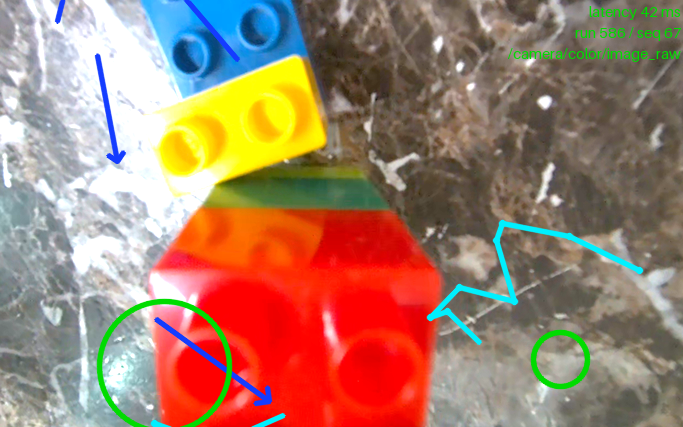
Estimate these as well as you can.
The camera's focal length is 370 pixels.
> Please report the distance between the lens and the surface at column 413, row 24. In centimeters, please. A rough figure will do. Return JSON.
{"estimate_cm": 9}
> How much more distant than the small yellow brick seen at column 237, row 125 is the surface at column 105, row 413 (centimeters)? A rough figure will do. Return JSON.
{"estimate_cm": 7}
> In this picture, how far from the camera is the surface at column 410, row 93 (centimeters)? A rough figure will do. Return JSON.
{"estimate_cm": 10}
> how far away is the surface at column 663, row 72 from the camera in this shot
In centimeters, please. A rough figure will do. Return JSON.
{"estimate_cm": 10}
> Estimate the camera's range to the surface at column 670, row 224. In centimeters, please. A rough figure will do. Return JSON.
{"estimate_cm": 12}
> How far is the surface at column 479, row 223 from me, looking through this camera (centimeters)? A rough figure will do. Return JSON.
{"estimate_cm": 11}
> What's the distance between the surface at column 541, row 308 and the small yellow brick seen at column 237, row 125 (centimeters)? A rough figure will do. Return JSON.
{"estimate_cm": 11}
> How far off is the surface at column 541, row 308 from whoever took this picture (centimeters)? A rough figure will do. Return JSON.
{"estimate_cm": 12}
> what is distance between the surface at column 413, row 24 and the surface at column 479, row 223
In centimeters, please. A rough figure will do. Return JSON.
{"estimate_cm": 6}
